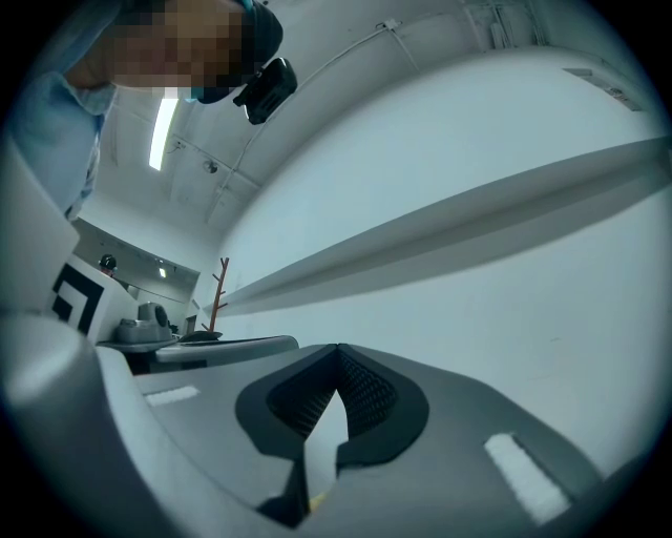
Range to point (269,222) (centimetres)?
114.9 cm.

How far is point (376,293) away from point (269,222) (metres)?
0.991 m.

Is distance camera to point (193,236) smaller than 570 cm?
Yes.

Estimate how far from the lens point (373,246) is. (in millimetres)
572 mm.

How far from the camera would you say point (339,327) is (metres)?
0.606 m.

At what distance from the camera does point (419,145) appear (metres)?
0.472 m.

